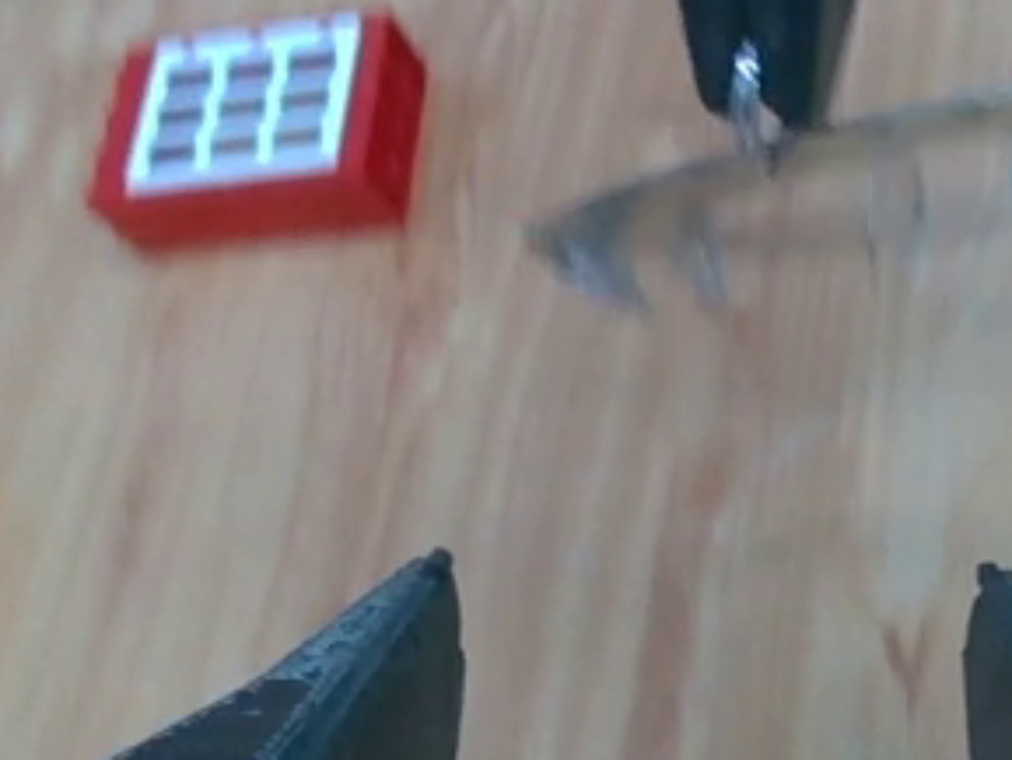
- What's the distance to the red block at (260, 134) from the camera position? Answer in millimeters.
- 468 millimeters
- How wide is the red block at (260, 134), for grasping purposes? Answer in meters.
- 0.070 meters
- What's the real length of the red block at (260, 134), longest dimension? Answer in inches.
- 4.0 inches
